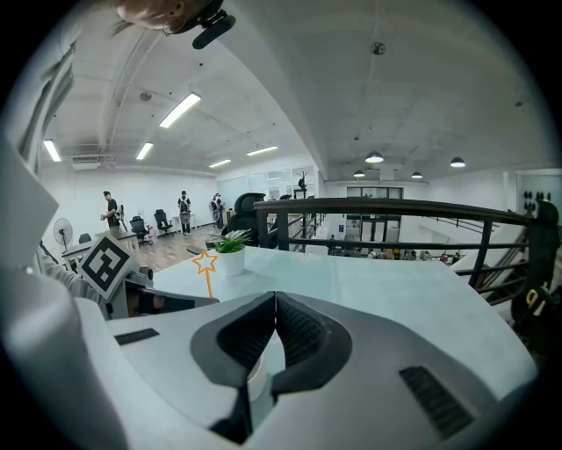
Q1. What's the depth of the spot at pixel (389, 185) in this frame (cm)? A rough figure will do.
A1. 493 centimeters.

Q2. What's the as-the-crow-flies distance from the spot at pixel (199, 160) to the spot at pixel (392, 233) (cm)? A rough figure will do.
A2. 1042 centimeters.

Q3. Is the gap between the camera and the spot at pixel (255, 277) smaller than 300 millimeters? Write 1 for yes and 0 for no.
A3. 0

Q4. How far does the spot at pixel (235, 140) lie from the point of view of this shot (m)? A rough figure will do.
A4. 4.26 meters.

